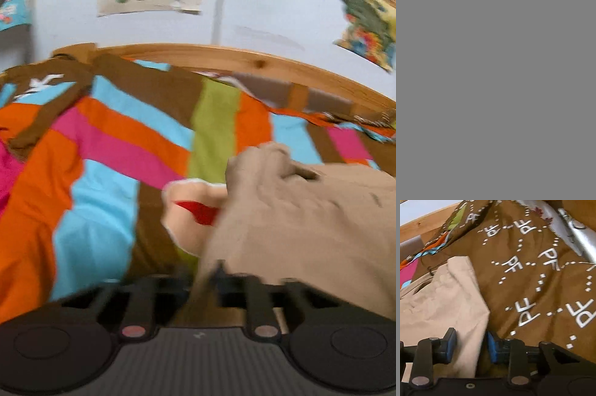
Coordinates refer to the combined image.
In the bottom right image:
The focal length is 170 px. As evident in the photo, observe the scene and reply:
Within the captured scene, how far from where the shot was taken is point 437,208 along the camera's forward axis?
504 mm

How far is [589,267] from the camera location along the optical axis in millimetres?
180

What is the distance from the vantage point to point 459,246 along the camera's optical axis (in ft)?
1.155

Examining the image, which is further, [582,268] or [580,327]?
[582,268]

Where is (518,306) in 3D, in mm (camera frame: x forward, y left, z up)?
(185, -22, -9)

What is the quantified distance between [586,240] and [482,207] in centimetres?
22.4

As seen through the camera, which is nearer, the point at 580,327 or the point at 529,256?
the point at 580,327

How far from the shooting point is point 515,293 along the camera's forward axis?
20.9 centimetres

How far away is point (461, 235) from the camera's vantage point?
0.377m

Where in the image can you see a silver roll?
(593,244)

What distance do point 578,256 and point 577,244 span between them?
48 mm

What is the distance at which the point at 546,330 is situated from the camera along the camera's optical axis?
15.9 centimetres

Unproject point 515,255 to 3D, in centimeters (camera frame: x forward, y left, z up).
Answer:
(25.9, -2.8, 6.5)

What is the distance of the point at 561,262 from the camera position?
0.206 meters

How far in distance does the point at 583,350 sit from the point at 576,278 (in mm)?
91

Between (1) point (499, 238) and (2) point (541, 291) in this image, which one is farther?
(1) point (499, 238)

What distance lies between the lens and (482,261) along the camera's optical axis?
0.931 feet

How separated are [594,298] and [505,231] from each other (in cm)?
19.8
